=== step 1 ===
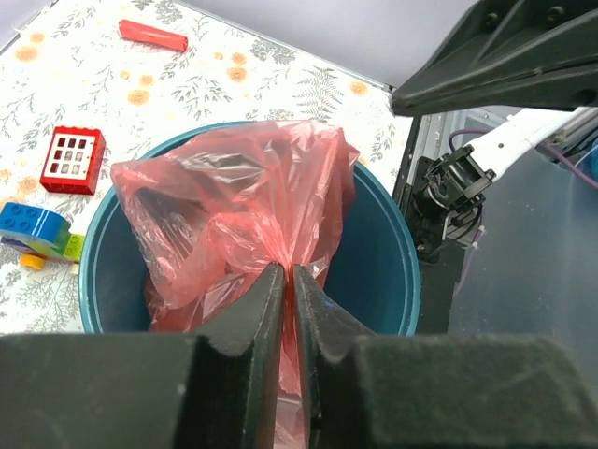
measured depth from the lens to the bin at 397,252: 303mm
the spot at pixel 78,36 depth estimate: 651mm
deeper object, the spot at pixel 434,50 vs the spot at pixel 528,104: the spot at pixel 434,50
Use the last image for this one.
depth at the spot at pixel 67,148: 530mm
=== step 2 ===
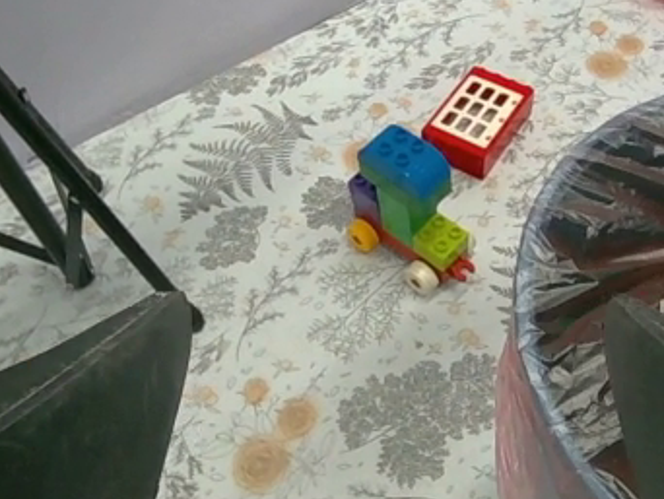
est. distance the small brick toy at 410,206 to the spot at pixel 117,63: 341mm
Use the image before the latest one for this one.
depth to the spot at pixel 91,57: 638mm
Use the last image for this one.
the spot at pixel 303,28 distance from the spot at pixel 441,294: 361mm
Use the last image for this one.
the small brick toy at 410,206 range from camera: 544mm
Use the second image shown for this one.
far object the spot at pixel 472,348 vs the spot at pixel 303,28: the spot at pixel 303,28
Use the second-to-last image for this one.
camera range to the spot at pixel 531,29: 175mm
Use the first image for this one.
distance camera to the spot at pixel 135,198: 183mm
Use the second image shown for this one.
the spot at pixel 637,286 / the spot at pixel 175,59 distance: 545mm
